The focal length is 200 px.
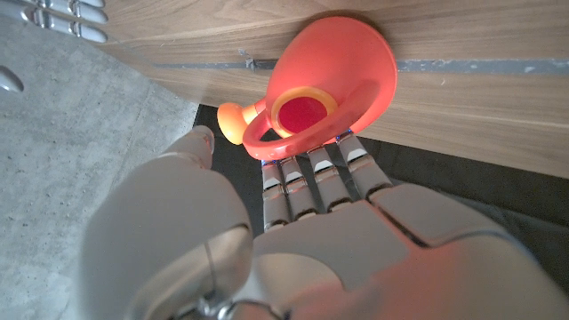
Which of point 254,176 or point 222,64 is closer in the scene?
point 222,64

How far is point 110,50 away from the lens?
622 millimetres

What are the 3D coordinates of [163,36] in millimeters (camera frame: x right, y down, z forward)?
(-227, -231, 384)

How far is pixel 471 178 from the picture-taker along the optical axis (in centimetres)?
37.7

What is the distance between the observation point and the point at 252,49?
12.26 inches

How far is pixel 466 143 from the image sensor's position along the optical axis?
1.110 feet

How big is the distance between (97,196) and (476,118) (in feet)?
3.49

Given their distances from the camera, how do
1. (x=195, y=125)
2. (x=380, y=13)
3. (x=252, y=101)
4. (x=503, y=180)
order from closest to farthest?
(x=380, y=13) < (x=503, y=180) < (x=252, y=101) < (x=195, y=125)

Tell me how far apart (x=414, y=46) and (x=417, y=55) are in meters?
0.01

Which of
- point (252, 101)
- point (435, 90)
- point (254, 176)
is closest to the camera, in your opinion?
point (435, 90)

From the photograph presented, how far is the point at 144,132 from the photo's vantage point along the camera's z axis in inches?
31.81

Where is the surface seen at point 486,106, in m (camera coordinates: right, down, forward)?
(0.250, -0.066, 0.239)

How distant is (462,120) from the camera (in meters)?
0.28

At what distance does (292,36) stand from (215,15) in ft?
0.36

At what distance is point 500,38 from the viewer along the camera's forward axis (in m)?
0.16

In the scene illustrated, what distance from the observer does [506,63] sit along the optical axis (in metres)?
0.18

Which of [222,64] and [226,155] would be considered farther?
[226,155]

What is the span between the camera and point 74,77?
24.92 inches

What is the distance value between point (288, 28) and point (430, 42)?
150 millimetres

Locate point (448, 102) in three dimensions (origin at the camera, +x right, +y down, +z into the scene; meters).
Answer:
(0.220, -0.075, 0.258)

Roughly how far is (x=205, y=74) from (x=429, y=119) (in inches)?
19.07

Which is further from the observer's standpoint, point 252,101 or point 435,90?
point 252,101

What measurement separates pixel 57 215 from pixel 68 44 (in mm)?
507
